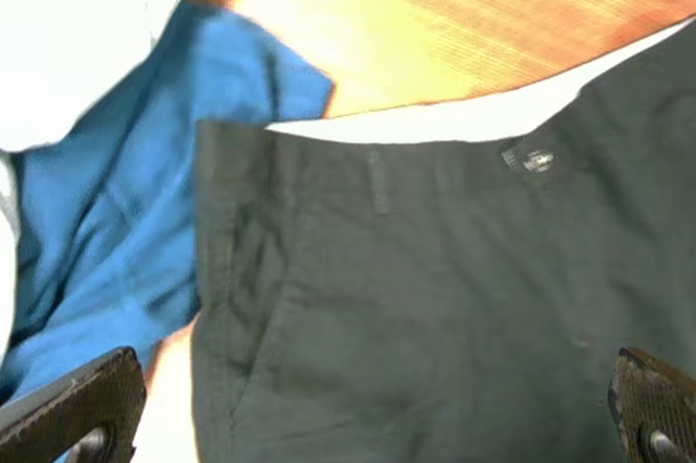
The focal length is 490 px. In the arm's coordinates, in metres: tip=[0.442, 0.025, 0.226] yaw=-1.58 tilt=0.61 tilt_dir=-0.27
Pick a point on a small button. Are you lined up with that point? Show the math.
Small button: at (537, 160)
Spot straight below the gripper: (315, 295)
Error right in the image ≈ 0.164 m
Error up in the image ≈ 0.102 m
Image right, in the arm's axes = (cos(yaw), sin(yaw)) = (cos(-1.58), sin(-1.58)) = (-0.009, -1.000)
Image up, in the arm's axes = (-sin(yaw), cos(yaw)) = (1.000, -0.009)
Move = error right * image right + error up * image up = 0.164 * (-0.009, -1.000) + 0.102 * (1.000, -0.009) = (0.101, -0.165) m
Target = tip + move = (0.442, 0.025) + (0.101, -0.165) = (0.543, -0.140) m
Distance to move = sqrt(0.101^2 + (-0.165)^2) = 0.193 m
Lined up (within 0.02 m)? 0.193 >= 0.02, so no
